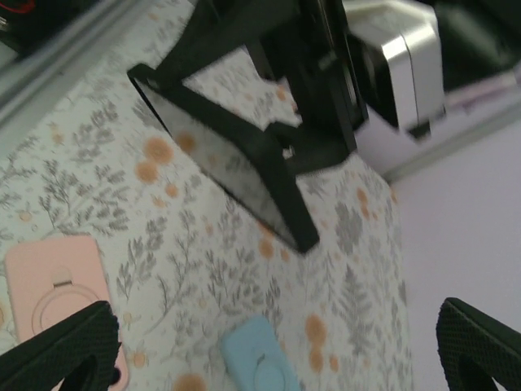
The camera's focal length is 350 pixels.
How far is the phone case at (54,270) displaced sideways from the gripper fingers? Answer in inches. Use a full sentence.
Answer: The lateral move that lines the hand up with the phone case at (54,270) is 8.1 inches to the left.
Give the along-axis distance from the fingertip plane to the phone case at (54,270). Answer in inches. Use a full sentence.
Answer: Depth-wise, along the approach, the phone case at (54,270) lies in front of the fingers by 7.0 inches.
